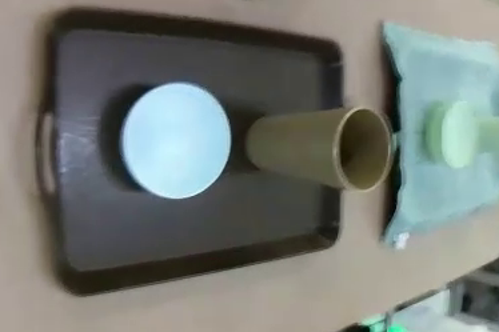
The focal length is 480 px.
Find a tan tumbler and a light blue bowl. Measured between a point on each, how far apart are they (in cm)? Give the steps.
Tan tumbler: pixel (362, 139), depth ≈ 52.1 cm
Light blue bowl: pixel (175, 135), depth ≈ 49.5 cm
Offset across the image ≈ 20.0 cm
Depth offset = 52.1 − 49.5 = 2.6 cm
Distance = √(offset across the image² + depth offset²) = √(20.0² + 2.6²) = 20.2 cm
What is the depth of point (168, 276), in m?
0.519
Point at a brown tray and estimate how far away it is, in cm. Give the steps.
Location: (122, 236)
Edge pixels: (186, 276), (192, 19)
Span in the image = √((192 − 186)² + (276 − 19)²) = 257 px
Actual span ≈ 28.5 cm
Depth = focal length × actual span ÷ span in the image = 480 × 28.5 ÷ 257 = 53.2 cm
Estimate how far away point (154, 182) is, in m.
0.472
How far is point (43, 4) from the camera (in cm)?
42.2
